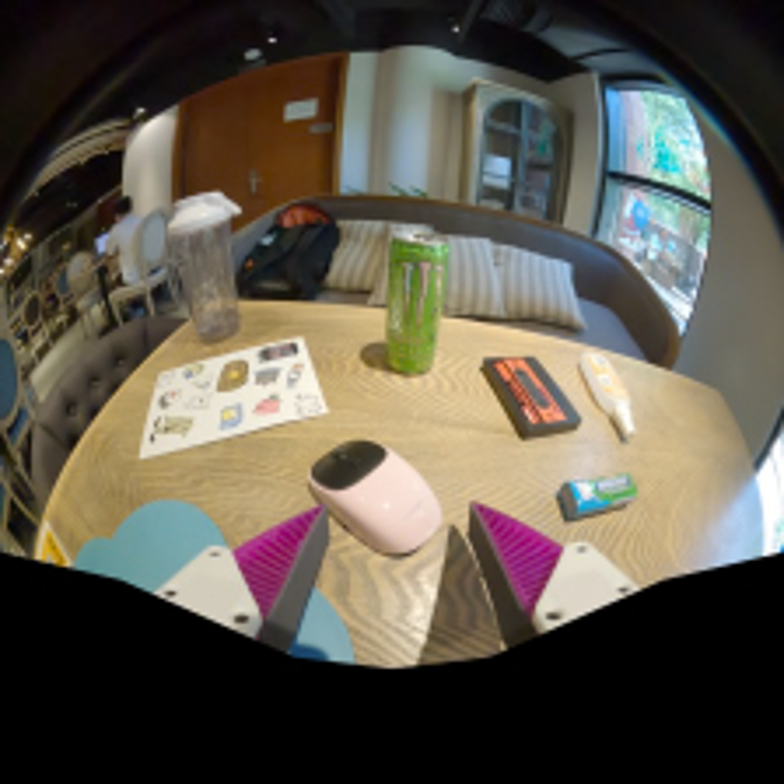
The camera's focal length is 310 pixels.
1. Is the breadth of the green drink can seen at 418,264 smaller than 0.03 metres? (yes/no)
No.
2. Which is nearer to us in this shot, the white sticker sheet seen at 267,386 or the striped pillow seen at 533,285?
white sticker sheet
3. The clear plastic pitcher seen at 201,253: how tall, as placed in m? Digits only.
0.202
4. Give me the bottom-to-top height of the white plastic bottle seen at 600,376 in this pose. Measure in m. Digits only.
0.023
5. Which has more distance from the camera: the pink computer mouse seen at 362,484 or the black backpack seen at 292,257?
black backpack
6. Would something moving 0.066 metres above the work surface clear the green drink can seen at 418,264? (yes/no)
No.
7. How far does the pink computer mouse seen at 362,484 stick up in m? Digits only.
0.034
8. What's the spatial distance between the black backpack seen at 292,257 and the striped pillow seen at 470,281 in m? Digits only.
0.673
